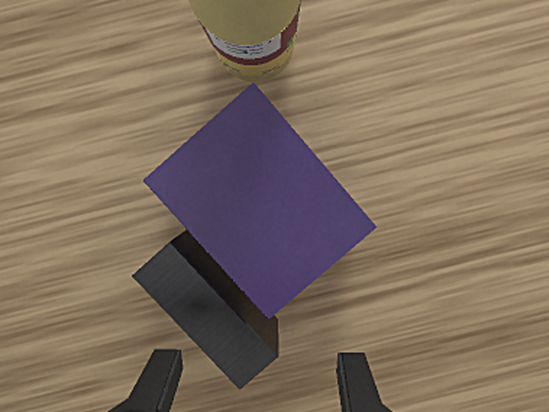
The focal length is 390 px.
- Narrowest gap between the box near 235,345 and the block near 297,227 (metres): 0.011
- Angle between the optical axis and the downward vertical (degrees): 6
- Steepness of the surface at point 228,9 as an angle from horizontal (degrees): 68
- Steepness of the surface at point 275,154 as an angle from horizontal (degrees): 0
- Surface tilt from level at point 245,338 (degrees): 1
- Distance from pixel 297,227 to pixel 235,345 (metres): 0.065
